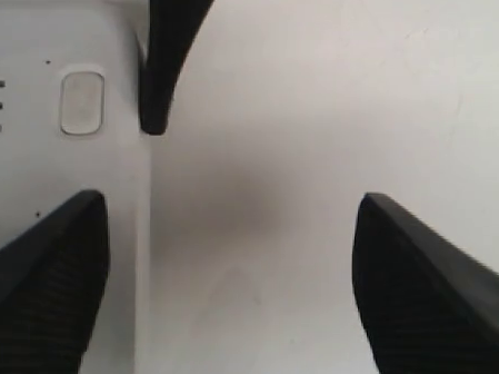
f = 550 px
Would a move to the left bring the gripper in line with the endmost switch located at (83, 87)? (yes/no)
Yes.
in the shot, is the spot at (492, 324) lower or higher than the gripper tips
Lower.
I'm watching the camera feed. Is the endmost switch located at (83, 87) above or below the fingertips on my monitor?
Above.
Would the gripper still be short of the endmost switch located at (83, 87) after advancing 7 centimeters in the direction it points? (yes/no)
No.
